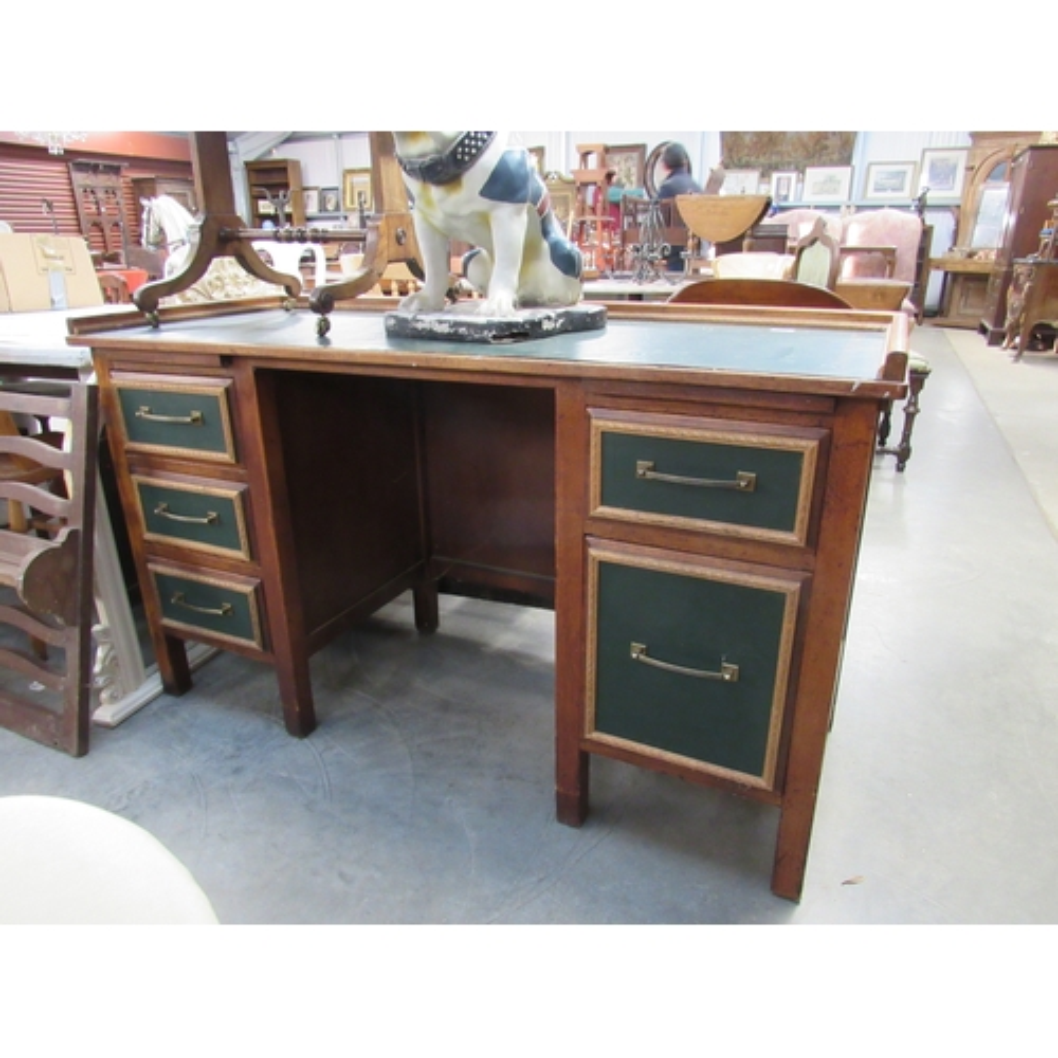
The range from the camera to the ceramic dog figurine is 1.54 m.
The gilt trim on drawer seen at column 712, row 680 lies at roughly 1.36 m from the camera.
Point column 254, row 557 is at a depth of 1.71 m.
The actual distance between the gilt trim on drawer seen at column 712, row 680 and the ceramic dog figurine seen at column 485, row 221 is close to 0.79 m.
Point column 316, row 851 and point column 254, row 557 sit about 0.51 m from each other.
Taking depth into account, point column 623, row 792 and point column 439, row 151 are 1.08 m apart.
